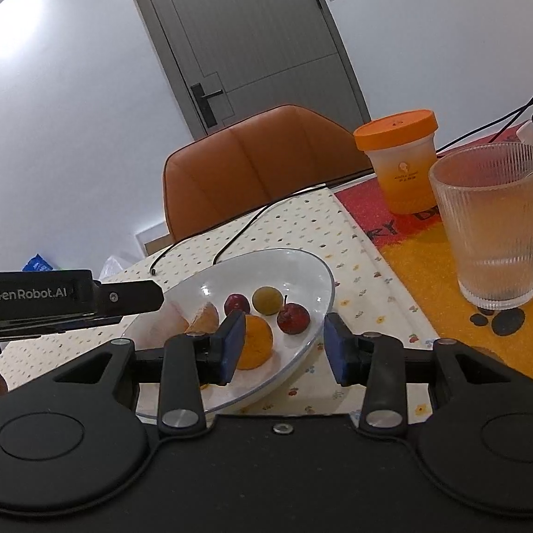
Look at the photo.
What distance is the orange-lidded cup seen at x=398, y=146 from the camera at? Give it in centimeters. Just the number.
34.8
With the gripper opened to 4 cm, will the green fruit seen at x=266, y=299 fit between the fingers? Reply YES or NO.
YES.
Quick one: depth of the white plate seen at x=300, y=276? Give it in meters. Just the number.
0.304
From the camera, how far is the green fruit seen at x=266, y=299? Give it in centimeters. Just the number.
29.7
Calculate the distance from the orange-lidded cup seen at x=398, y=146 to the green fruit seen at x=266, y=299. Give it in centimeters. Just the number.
20.9
